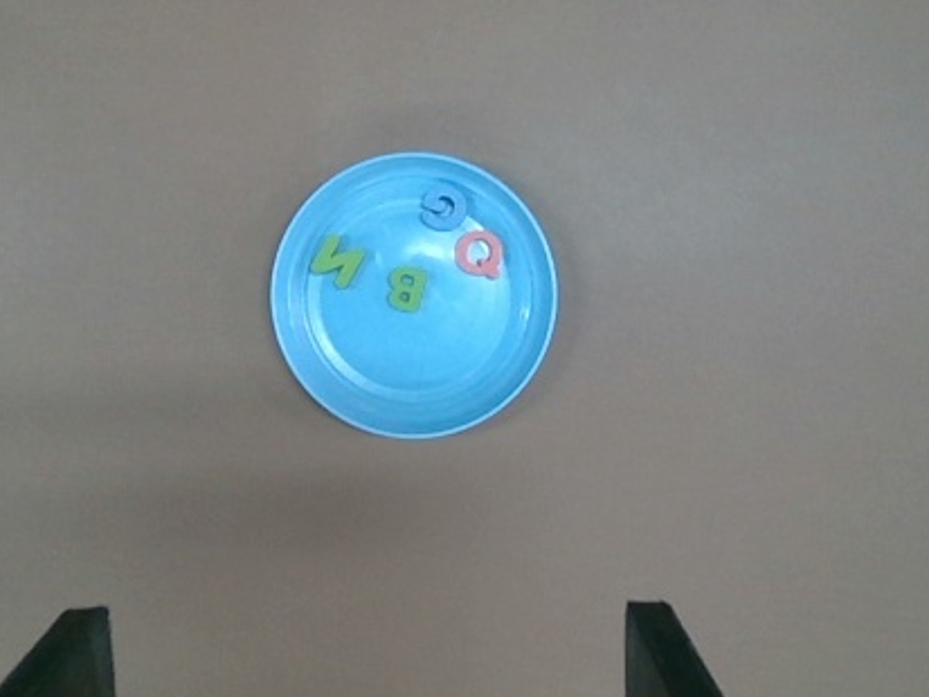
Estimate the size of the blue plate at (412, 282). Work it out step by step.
Actual size ≈ 19.8 cm
Edges: (415, 154), (415, 437)
Size in the image = 437 - 154 = 283 px
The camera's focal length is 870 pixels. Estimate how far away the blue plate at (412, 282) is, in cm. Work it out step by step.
Depth = focal length × actual size / size in the image = 870 × 19.8 / 283 = 60.9 cm
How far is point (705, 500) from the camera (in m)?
0.619
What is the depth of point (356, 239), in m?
0.624
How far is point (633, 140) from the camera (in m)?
0.617
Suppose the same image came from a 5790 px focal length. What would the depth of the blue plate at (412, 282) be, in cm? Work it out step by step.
Depth = focal length × actual size / size in the image = 5790 × 19.8 / 283 = 405.1 cm
